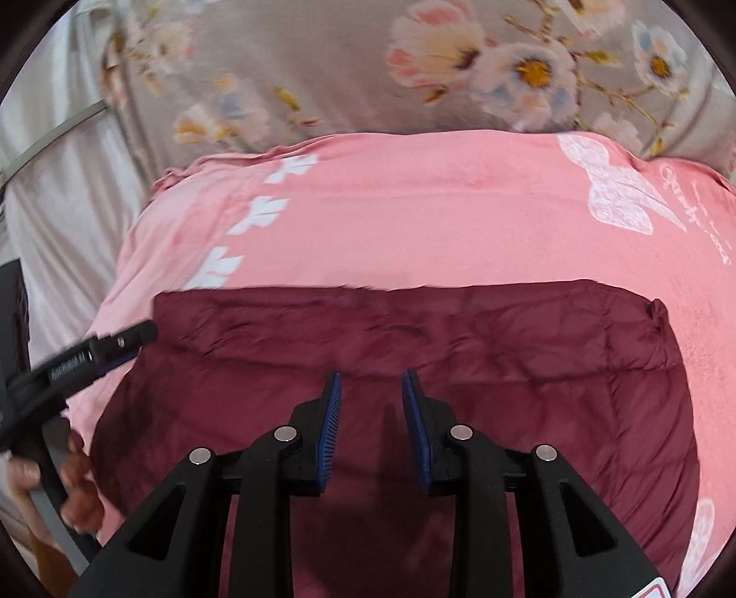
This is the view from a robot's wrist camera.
The scene depth at point (493, 83) is 34.1 cm.
In camera coordinates, point (487, 450) has a depth of 6.4 cm.
Going straight from point (487, 450) to point (457, 176) covers 41.9 cm.
The scene depth at point (191, 484) is 4.9 cm.
Depth-wise, point (467, 112) exceeds point (307, 474) by 35.4 cm.
From the lens, point (496, 267) is about 25.7 cm away.
The range from the camera to point (457, 176) is 39.1 cm.
